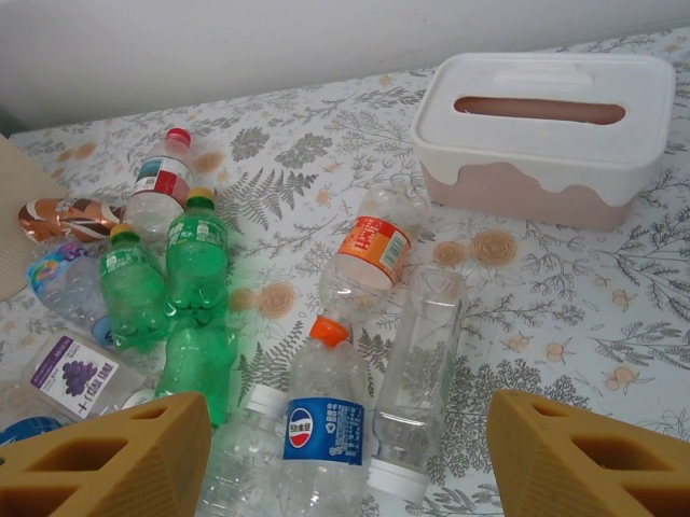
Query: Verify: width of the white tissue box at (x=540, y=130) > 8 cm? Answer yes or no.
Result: Yes.
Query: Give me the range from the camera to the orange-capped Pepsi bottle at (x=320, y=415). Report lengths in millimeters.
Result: 297 mm.
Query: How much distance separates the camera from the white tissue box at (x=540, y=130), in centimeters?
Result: 33.6 cm.
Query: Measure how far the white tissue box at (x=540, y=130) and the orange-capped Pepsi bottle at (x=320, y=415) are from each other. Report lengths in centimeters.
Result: 27.6 cm.
